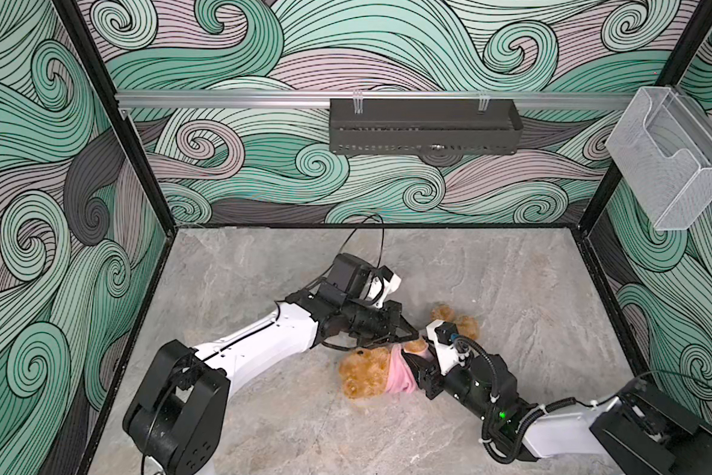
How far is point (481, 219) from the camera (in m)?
1.260
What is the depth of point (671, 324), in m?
0.948
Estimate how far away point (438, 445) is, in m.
0.851
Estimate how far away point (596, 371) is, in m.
0.953
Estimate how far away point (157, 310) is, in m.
1.055
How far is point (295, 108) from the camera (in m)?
1.012
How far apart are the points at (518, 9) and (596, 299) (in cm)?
68.0
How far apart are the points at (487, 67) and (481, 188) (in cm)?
34.0
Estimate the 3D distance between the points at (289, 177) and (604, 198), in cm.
84.6
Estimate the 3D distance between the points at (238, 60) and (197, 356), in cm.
68.7
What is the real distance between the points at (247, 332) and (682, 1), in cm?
99.0
